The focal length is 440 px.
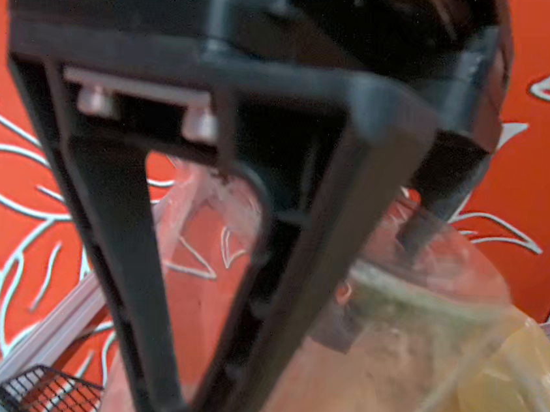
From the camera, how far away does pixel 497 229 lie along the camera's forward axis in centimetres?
58.4

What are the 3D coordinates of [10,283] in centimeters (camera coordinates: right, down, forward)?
(-25.5, 7.2, 42.0)

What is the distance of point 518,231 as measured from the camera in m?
0.576

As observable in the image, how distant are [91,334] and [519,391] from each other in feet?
1.350

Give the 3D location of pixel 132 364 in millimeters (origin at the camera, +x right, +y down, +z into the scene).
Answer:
(-29, 31, 87)

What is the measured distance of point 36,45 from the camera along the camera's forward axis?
0.237 ft

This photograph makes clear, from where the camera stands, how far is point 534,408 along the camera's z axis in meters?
0.172

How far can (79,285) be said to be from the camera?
466mm

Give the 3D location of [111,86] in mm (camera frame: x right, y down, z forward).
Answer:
(-25, -17, 69)

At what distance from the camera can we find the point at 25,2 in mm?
73

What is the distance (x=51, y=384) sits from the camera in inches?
15.56

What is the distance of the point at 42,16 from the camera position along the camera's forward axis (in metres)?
0.072

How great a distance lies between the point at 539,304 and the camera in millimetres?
613
